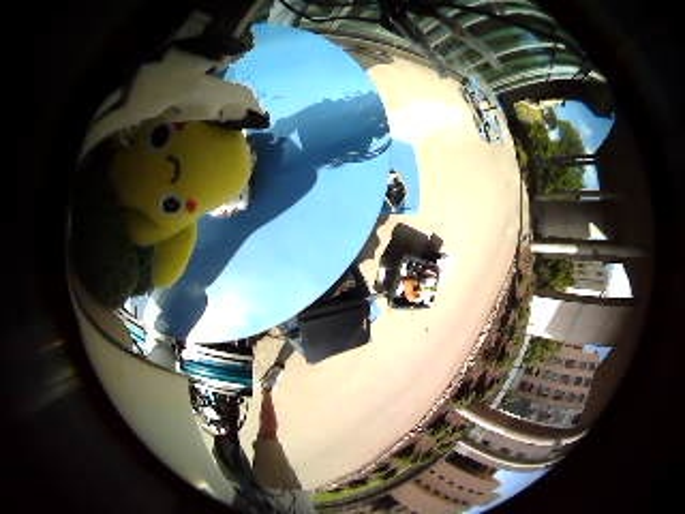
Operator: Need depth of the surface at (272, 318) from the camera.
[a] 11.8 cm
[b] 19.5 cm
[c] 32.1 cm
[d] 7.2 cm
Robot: c
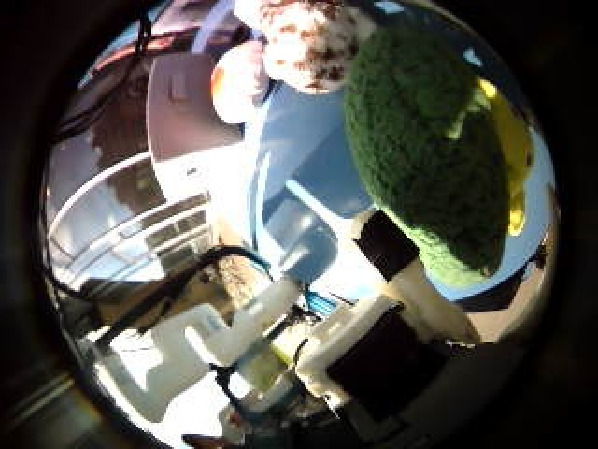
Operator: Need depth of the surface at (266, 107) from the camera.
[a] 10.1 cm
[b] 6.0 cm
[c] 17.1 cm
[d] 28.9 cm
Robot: c
